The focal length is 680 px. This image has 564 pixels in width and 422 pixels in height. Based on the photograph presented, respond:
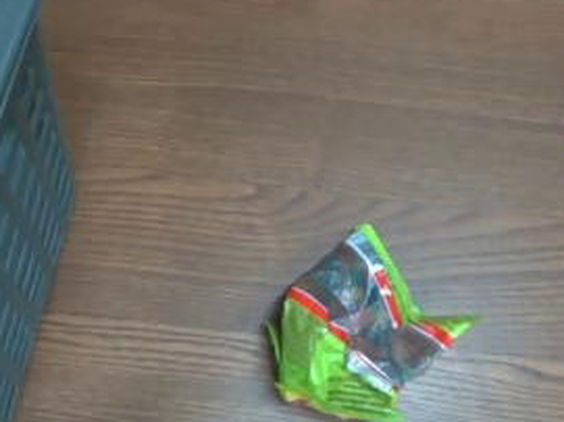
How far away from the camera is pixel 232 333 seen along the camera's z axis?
51.3cm

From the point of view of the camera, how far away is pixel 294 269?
0.535 m

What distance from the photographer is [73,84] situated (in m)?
0.584

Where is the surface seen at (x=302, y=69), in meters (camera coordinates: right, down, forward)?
(0.018, -0.122, 0.604)

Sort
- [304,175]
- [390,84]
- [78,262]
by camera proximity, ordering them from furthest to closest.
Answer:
[390,84]
[304,175]
[78,262]

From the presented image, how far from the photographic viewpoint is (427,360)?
489mm

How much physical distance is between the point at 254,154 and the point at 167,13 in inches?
6.14

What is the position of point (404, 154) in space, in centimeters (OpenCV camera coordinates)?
(10.4, -4.7, 58.0)

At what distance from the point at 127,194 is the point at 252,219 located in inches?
4.02

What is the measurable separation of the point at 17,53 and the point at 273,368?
30.8 centimetres

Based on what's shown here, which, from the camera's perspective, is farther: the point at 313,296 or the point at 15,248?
the point at 313,296

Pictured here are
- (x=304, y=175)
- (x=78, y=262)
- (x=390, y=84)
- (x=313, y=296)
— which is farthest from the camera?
(x=390, y=84)

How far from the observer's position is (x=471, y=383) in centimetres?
50.9

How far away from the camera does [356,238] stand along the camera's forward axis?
53.8 centimetres

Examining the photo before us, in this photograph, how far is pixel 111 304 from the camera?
0.516 m

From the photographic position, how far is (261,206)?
55.3 centimetres

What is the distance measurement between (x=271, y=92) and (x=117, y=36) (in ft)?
0.467

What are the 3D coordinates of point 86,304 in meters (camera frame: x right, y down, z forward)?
(-0.149, 0.072, 0.514)

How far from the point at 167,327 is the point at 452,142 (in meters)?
0.287

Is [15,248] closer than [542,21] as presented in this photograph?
Yes

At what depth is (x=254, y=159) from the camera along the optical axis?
569 millimetres

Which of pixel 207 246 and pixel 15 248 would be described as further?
pixel 207 246

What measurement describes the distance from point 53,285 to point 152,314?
0.080 metres
